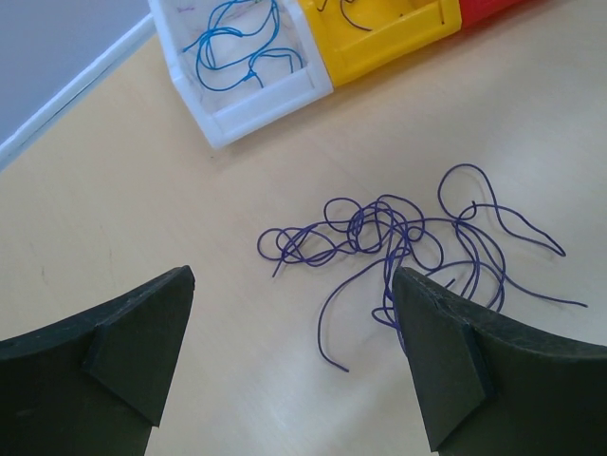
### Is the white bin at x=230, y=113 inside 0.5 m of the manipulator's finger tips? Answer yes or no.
yes

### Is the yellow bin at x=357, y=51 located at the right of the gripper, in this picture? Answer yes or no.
yes

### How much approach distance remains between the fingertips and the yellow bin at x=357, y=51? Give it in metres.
0.234 m

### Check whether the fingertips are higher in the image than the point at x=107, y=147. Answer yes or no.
no

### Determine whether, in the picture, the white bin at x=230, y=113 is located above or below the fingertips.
above

